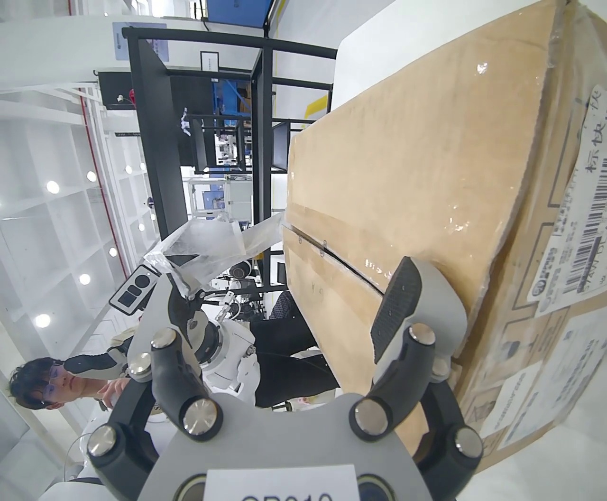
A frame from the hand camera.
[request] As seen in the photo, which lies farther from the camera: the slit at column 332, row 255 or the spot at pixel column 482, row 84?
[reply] the slit at column 332, row 255
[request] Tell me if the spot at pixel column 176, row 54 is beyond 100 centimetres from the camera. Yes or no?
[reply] yes
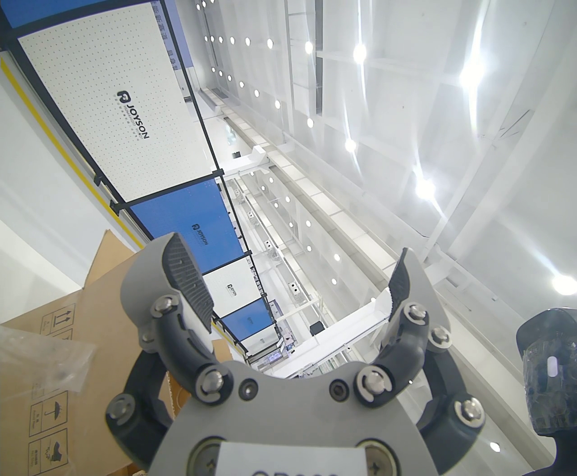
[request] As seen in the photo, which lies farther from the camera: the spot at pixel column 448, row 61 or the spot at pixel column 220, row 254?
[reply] the spot at pixel column 448, row 61
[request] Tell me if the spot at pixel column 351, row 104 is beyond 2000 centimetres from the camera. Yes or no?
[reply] no
